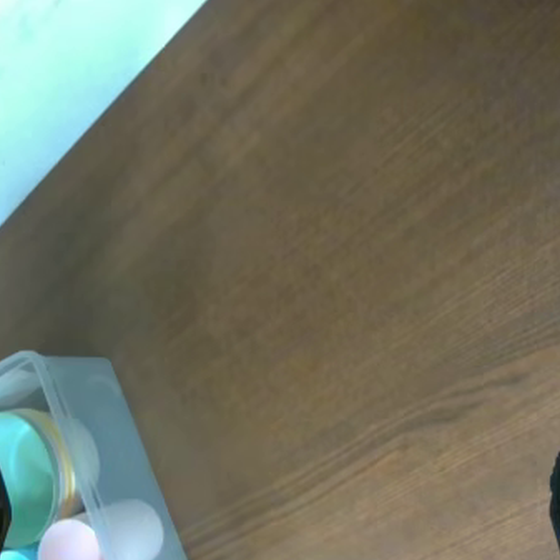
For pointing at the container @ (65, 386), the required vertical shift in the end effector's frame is down.
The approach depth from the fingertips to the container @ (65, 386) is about 304 millimetres.
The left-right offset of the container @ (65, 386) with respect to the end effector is 170 millimetres left.
